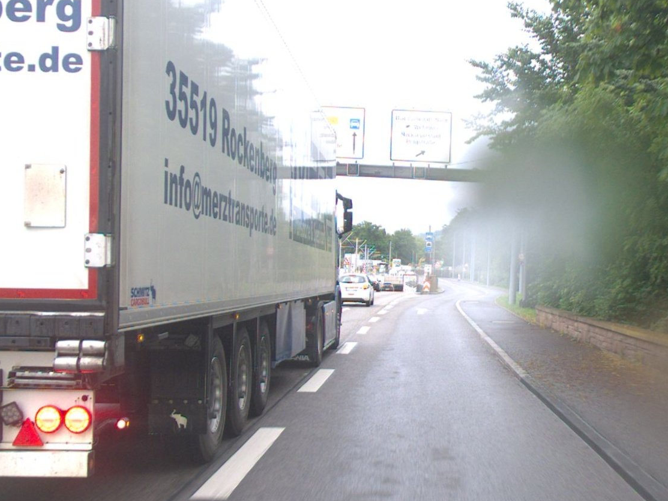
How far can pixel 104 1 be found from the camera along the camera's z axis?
15.5ft

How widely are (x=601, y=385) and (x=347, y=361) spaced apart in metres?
5.32

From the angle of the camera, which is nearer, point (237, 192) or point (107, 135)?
point (107, 135)

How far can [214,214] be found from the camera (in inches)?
283

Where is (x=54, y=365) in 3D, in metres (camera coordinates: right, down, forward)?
(-1.18, 0.47, 4.25)

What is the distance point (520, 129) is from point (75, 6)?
25672mm

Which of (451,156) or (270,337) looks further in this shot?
(451,156)

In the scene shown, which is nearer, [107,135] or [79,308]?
[79,308]

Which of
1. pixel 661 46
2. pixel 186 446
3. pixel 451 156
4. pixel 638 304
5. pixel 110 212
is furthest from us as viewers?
pixel 451 156

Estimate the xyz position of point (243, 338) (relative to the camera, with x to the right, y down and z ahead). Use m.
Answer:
(-0.85, 0.80, 9.31)

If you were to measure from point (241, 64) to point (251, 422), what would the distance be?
11.3 ft

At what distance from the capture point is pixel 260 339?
10.1 meters

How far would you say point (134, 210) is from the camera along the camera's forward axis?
4.42 metres

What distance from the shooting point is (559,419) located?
10.3 meters

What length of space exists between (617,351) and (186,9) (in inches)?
496

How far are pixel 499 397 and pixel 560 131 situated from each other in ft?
26.4

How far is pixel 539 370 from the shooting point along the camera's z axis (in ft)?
49.2

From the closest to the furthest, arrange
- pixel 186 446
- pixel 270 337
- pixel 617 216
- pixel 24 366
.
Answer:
pixel 24 366 < pixel 186 446 < pixel 270 337 < pixel 617 216

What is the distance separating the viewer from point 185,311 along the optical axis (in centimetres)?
640

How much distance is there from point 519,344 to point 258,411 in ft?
37.7

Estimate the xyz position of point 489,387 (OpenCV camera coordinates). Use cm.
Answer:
(215, 181, 1331)

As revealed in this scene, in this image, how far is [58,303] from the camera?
4336 mm

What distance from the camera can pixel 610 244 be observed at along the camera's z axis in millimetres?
20918
